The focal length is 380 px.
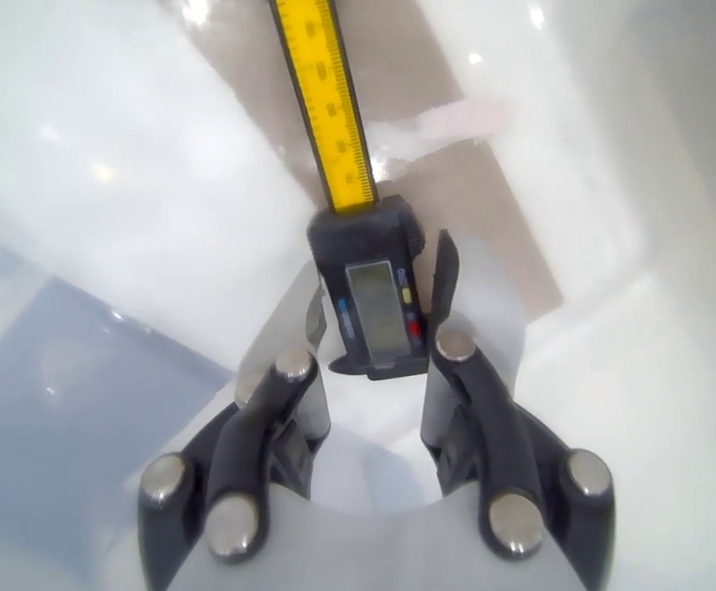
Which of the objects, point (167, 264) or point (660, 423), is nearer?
point (167, 264)

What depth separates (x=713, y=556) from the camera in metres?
0.351

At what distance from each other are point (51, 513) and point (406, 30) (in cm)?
28.3

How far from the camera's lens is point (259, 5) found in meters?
0.096

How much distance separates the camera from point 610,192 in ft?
0.430

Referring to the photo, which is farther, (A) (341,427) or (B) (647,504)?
(B) (647,504)

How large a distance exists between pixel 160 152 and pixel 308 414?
0.091m

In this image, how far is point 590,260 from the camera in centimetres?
14.7

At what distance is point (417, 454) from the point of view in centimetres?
20.4

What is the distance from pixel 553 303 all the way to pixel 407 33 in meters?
0.120

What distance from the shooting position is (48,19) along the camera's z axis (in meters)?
0.095

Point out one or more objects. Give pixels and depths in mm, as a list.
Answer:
- caliper (335, 131): 103 mm

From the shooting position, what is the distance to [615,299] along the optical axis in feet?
0.525

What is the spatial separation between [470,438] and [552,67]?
0.112 m

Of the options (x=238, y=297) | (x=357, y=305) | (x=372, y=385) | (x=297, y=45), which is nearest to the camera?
(x=297, y=45)

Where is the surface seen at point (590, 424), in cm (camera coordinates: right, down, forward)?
(13.2, 7.4, 20.7)

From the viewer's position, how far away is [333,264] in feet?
0.374

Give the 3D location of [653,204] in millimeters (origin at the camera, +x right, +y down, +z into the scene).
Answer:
(115, -35, 134)
